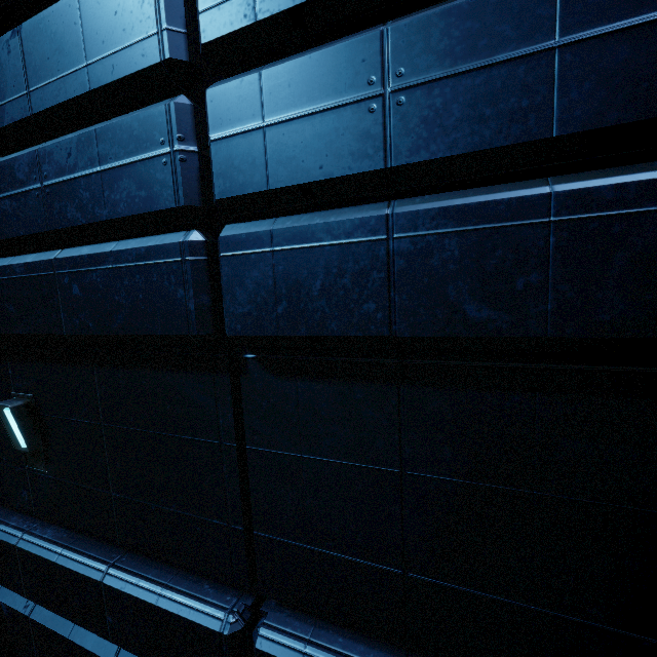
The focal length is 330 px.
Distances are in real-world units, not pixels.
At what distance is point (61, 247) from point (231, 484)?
2774mm

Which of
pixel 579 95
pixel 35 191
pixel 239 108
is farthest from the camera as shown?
pixel 35 191

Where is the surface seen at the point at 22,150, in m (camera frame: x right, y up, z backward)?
(-3.00, 1.74, -3.21)

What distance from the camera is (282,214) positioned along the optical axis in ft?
7.44

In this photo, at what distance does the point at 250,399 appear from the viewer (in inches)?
101

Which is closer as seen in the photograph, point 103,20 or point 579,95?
point 579,95

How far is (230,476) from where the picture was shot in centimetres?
276

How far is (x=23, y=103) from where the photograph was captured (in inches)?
110

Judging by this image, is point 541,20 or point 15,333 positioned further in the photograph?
point 15,333

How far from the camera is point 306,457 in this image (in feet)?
8.05

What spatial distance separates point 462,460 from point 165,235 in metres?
2.61

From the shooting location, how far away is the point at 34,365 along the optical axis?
11.8ft

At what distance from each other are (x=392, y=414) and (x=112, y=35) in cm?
331

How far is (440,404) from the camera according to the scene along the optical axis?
2039mm

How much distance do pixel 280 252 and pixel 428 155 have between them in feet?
3.25

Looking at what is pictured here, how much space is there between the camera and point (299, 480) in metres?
2.51

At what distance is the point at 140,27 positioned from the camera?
2248 mm

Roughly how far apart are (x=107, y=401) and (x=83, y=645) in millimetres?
2818

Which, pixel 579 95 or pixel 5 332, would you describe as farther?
pixel 5 332

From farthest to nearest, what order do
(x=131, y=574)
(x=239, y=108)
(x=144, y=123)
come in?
(x=131, y=574), (x=144, y=123), (x=239, y=108)

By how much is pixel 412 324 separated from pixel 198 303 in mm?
1536

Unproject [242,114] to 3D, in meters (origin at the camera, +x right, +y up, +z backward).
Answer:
(-0.53, 1.33, -2.05)

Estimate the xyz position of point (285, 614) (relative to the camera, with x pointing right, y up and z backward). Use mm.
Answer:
(-360, -2415, -2775)
